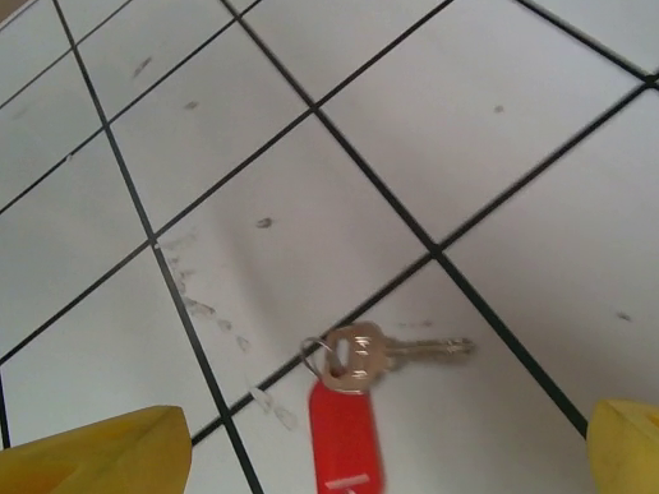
For the key located at x=356, y=354 versus the red tag located at x=342, y=448 in the camera frame, the vertical direction is up.
Direction to move the gripper sideways, toward the red tag located at x=342, y=448: left.
